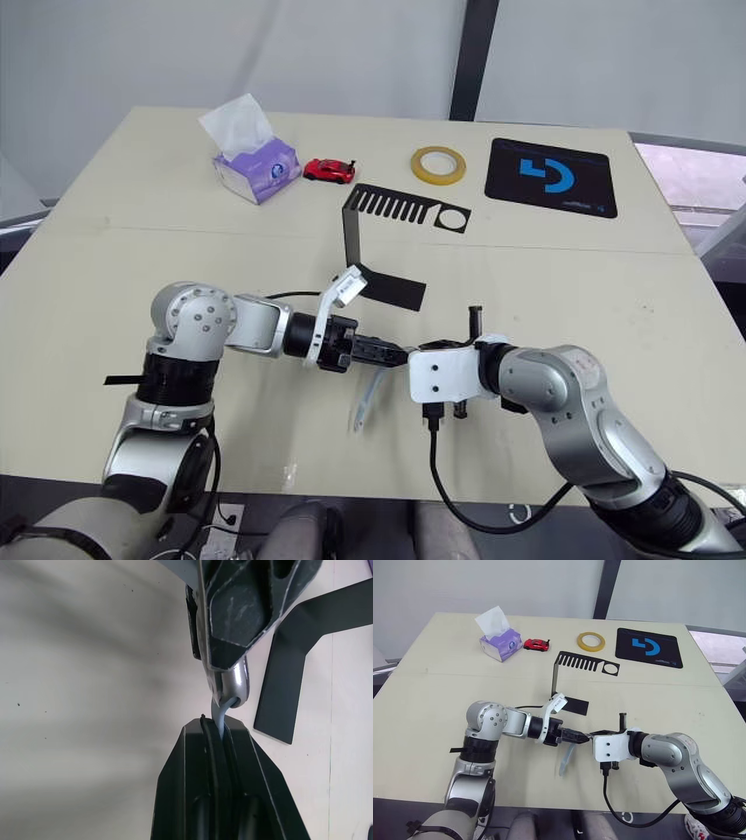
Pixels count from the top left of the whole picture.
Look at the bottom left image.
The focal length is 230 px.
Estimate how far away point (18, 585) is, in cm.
9.6
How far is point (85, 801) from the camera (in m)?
0.108
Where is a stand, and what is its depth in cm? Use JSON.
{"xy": [302, 647], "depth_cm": 22.8}
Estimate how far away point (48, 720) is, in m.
0.101
